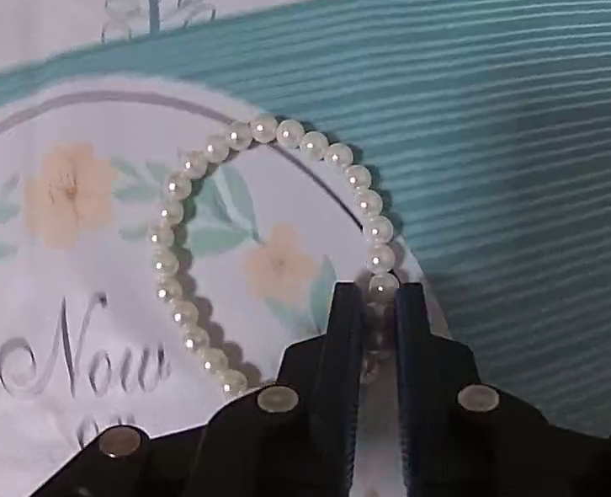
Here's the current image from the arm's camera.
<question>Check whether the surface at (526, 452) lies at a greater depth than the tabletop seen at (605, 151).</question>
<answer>No</answer>
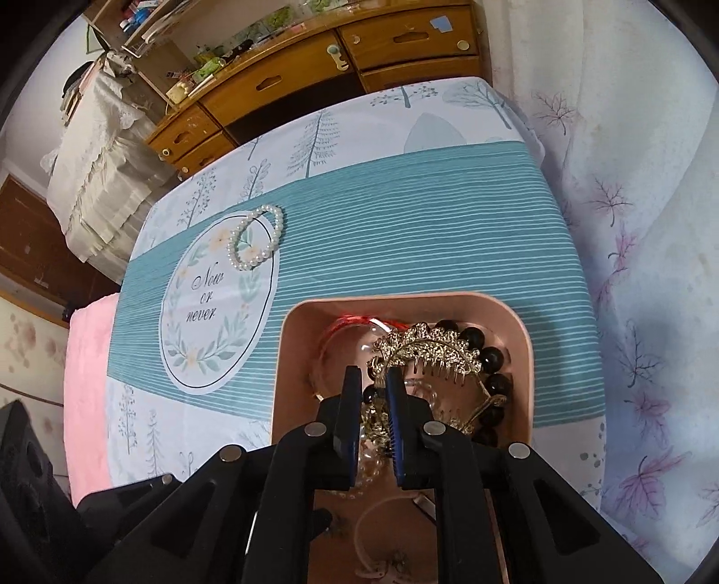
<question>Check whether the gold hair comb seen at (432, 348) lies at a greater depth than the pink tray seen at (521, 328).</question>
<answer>Yes</answer>
